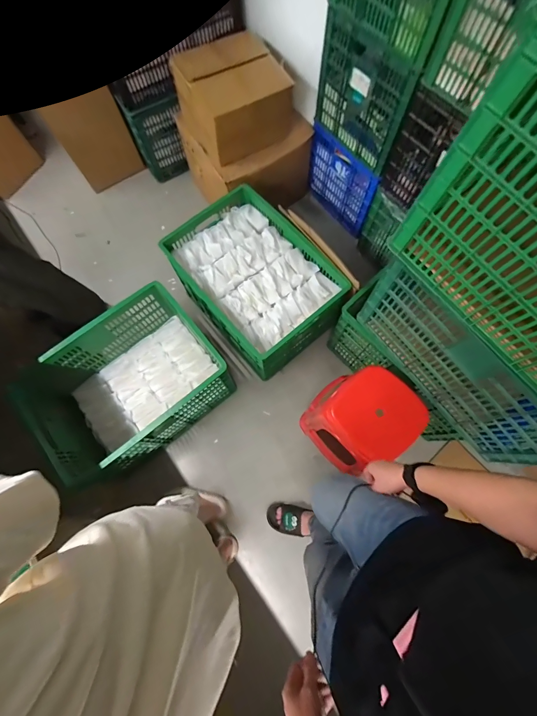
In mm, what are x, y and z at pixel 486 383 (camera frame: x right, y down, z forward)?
(548, 64, 794)

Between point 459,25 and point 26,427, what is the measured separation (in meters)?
1.667

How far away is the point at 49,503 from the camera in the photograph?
403 mm

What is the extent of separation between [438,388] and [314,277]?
0.612 metres

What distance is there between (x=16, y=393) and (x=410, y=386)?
1.344 metres

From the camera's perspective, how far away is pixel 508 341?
653 mm

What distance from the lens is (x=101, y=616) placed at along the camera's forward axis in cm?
34.4

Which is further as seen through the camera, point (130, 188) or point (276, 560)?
point (130, 188)

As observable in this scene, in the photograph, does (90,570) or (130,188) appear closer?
(90,570)

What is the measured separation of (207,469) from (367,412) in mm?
774

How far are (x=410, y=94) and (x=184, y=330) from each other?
119.4 cm

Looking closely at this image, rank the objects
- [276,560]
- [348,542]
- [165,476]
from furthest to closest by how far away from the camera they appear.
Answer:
1. [165,476]
2. [276,560]
3. [348,542]

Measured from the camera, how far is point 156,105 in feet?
4.752

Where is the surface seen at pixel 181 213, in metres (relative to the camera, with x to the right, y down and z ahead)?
(-0.498, -0.826, 1.798)

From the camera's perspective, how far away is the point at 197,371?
138.9cm

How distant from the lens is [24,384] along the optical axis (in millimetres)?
1103

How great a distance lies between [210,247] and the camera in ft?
4.293

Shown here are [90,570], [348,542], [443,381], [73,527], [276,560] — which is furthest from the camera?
[276,560]

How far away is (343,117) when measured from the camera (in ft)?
4.277

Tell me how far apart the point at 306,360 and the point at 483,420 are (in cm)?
76.3

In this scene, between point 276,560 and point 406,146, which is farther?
point 276,560

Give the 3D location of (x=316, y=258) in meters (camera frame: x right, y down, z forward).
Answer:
(0.194, -0.399, 1.264)

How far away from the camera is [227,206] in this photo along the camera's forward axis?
136.4 cm
